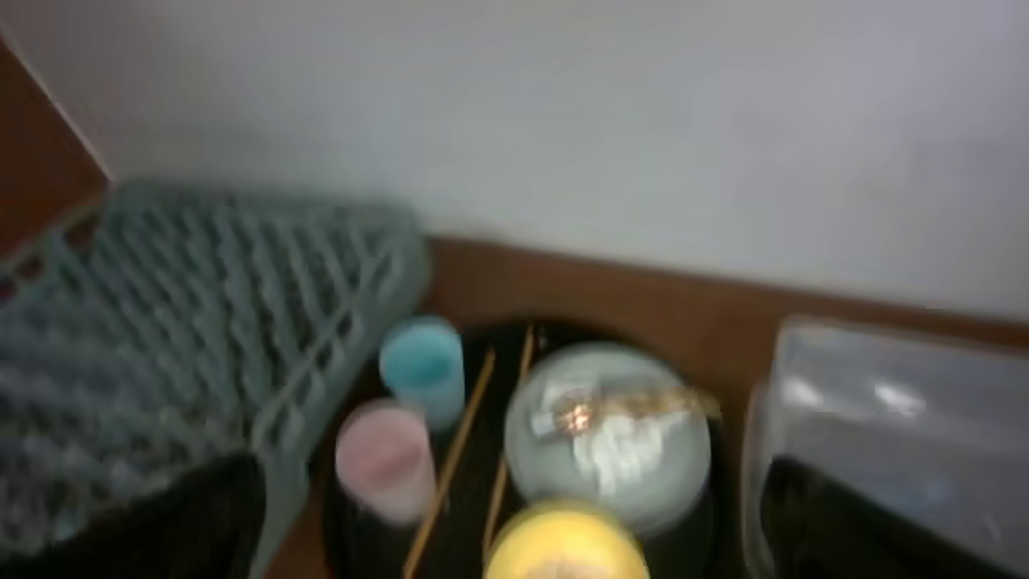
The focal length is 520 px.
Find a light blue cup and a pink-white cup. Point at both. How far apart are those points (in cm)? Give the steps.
Light blue cup: at (420, 356), depth ≈ 51.0 cm
Pink-white cup: at (383, 452), depth ≈ 44.1 cm
Difference in the image plane ≈ 7.6 cm
Depth difference = 51.0 - 44.1 = 6.9 cm
Total distance = √(difference in the image plane² + depth difference²) = √(7.6² + 6.9²) = 10.3 cm
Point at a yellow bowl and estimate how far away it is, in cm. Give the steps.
Position in the image: (563, 539)
Edge pixels: (499, 540), (634, 540)
Apparent size = 634 - 499 = 135 px
Real size ≈ 10.2 cm
Depth = focal length × real size / apparent size = 520 × 10.2 / 135 = 39.3 cm
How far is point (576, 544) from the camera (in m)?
0.416
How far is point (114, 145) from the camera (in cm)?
86.9
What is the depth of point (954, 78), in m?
0.432
